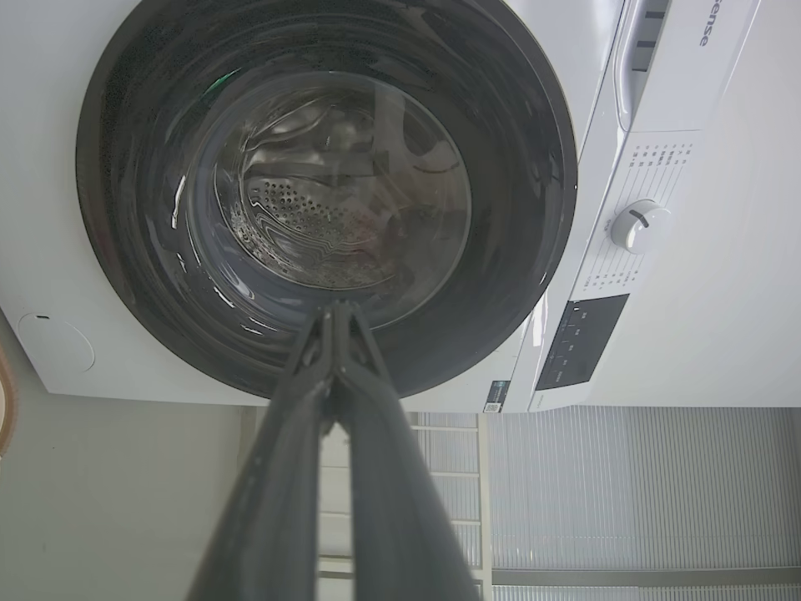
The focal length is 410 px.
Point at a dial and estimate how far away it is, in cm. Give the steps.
Pixel: (642, 222)
Endpoints: (627, 250), (656, 203)
Size in the image = √((656 - 627)² + (250 - 203)²) = 55 px
Real size ≈ 5.6 cm
Depth = focal length × real size / size in the image = 410 × 5.6 / 55 = 41.7 cm
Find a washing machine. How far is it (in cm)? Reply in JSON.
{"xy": [216, 164], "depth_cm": 47.1}
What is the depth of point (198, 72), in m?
0.36
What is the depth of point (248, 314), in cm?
51.8
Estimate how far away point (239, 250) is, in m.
0.53
